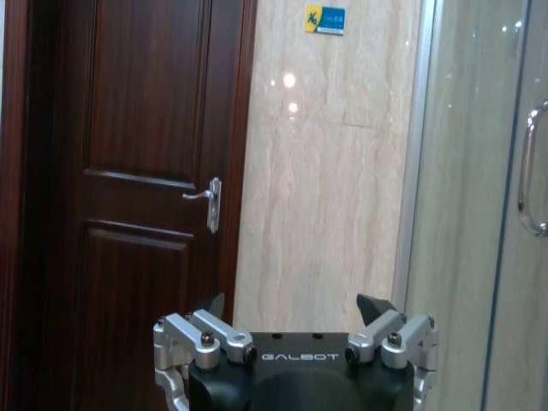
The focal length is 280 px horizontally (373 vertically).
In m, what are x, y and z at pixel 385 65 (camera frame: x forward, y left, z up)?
(0.876, -0.344, 0.346)

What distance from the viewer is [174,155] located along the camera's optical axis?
1022 mm

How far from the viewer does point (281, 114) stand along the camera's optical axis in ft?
2.941

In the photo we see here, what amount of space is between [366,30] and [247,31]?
1.248 feet

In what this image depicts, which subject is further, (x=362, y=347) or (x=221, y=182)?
(x=221, y=182)

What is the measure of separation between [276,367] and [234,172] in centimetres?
78.8

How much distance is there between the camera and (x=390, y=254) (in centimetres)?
88.4

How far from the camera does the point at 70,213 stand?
3.432 feet

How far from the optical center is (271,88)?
2.940ft

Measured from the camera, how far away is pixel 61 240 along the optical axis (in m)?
1.050

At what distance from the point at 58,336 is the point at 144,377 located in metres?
0.358

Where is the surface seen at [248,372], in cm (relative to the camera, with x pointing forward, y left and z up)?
(13.0, 1.3, -5.7)

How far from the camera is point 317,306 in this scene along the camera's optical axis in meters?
0.903

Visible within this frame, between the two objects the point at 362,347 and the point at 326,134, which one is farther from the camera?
the point at 326,134

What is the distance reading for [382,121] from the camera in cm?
88.1

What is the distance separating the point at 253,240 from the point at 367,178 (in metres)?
0.397

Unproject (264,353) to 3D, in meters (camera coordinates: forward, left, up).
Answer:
(0.140, 0.007, -0.054)

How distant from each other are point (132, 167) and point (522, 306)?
1135mm

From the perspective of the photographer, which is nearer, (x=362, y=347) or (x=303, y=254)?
(x=362, y=347)

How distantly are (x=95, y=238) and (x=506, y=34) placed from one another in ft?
4.257

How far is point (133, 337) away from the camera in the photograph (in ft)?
3.452
